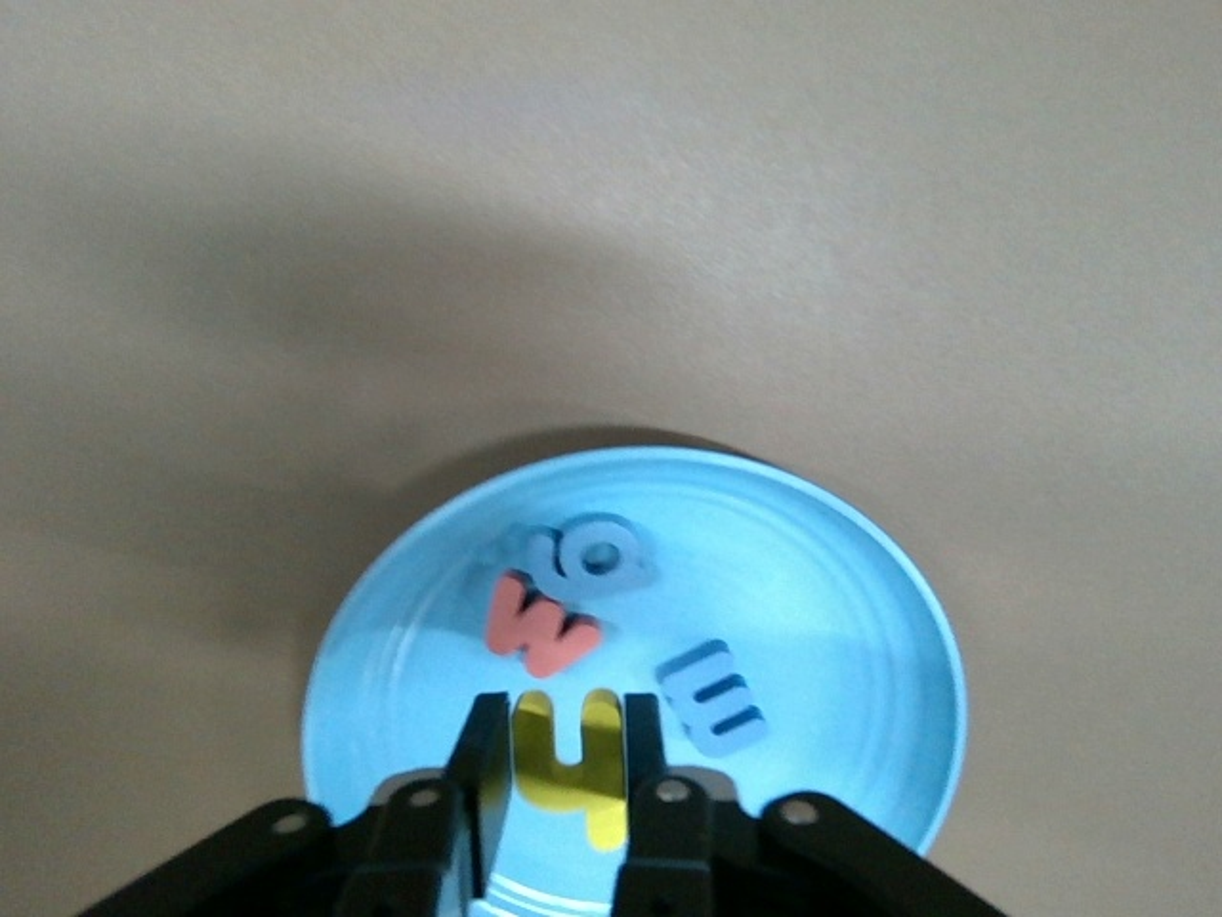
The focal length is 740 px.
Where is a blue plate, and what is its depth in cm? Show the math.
Pixel: (766, 564)
Opposite edges: (331, 625), (957, 657)
Span in pixels = sqrt((957 - 331)^2 + (657 - 625)^2) = 627 px
Actual span: about 17.9 cm
Distance = focal length * actual span / span in pixels = 740 * 17.9 / 627 = 21.1 cm
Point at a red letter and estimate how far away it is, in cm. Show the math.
Pixel: (537, 629)
Opposite edges: (490, 606), (580, 657)
Span in pixels = sqrt((580 - 490)^2 + (657 - 606)^2) = 103 px
Actual span: about 3.1 cm
Distance = focal length * actual span / span in pixels = 740 * 3.1 / 103 = 22.3 cm
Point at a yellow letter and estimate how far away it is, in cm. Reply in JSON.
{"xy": [587, 788], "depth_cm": 13.9}
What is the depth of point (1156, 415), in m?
0.222
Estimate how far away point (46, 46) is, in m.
0.180
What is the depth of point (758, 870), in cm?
10.5
